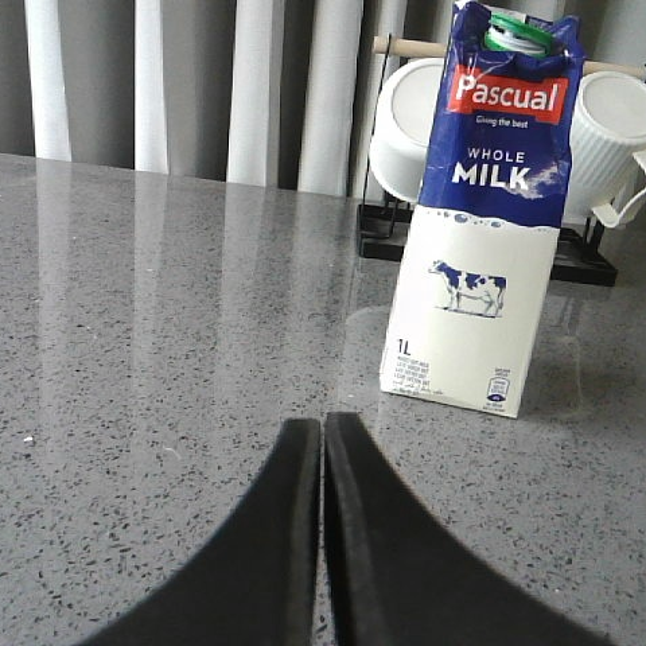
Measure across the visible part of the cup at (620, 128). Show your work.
Actual span ~ 12.0 cm
Edge pixels: (613, 227), (624, 74)
Apparent span = sqrt((624 - 613)**2 + (227 - 74)**2) = 153 px
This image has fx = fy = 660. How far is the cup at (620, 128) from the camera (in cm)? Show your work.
Depth = focal length * actual span / apparent span = 660 * 12.0 / 153 = 51.8 cm
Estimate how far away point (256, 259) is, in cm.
53.2
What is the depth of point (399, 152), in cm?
49.2
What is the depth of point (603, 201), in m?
0.55
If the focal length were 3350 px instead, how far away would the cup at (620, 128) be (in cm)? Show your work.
Depth = focal length * actual span / apparent span = 3350 * 12.0 / 153 = 262.7 cm
